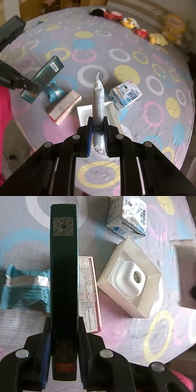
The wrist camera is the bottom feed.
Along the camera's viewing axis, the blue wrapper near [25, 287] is 16.5 centimetres out.
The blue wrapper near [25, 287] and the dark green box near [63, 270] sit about 9.0 centimetres from each other.
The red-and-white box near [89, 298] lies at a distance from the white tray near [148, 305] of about 12.4 centimetres.
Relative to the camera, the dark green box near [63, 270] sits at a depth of 9.6 centimetres.
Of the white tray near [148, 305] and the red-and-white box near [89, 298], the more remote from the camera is the white tray.
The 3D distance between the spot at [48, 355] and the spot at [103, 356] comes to 3.2 centimetres.
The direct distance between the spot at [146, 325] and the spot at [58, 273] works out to 24.9 centimetres.
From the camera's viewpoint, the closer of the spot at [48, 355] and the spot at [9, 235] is the spot at [48, 355].
